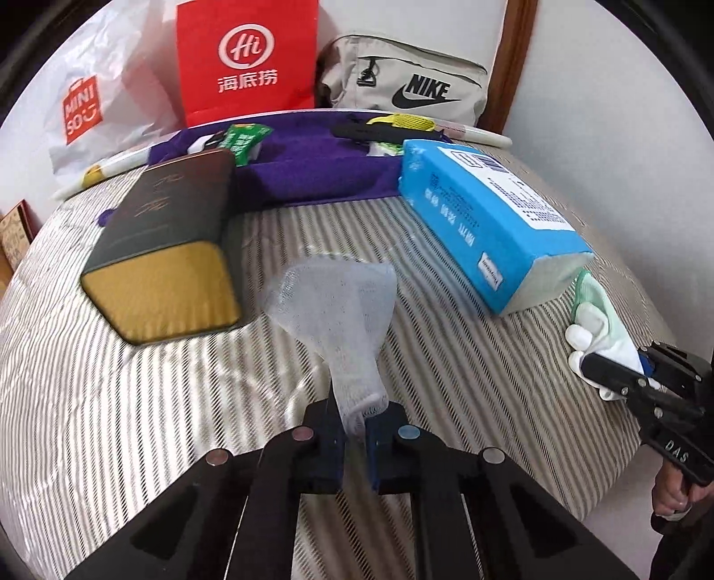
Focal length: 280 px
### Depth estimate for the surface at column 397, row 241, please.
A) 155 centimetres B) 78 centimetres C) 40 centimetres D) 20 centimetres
D

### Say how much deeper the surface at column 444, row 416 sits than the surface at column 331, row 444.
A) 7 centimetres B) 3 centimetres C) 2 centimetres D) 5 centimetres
D

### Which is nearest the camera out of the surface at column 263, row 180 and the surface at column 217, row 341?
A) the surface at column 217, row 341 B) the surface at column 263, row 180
A

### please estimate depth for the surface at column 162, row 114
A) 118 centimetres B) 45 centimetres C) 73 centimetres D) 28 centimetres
D

